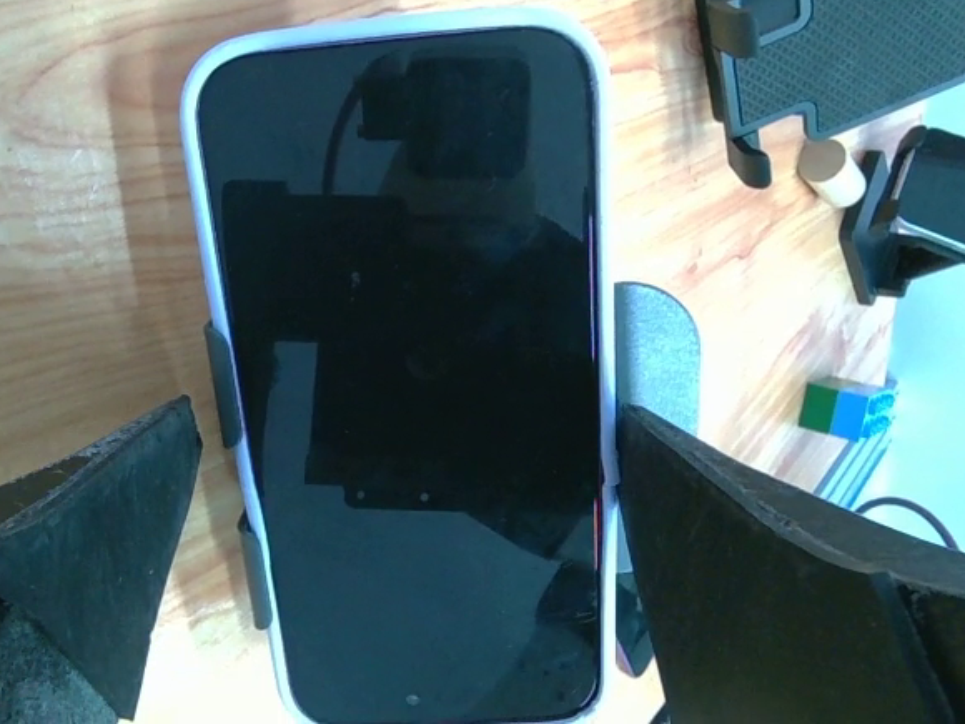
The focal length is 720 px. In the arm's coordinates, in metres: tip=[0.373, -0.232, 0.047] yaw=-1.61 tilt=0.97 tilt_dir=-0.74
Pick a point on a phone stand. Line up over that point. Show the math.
Phone stand: at (841, 7)
Going straight down, the gripper lands at: (404, 415)
Gap right in the image ≈ 0.188 m
Gap up in the image ≈ 0.109 m
Image right, in the arm's axes = (cos(yaw), sin(yaw)) = (cos(-1.61), sin(-1.61)) = (-0.039, -0.999)
Image up, in the arm's axes = (-sin(yaw), cos(yaw)) = (0.999, -0.039)
Move = gap right * image right + gap up * image up = 0.188 * (-0.039, -0.999) + 0.109 * (0.999, -0.039) = (0.102, -0.192) m
Goal = tip + move = (0.373, -0.232) + (0.102, -0.192) = (0.475, -0.424) m
Distance to move = sqrt(0.102^2 + (-0.192)^2) = 0.217 m
Lined up before moving (within 0.02 m)? 0.217 >= 0.02, so no
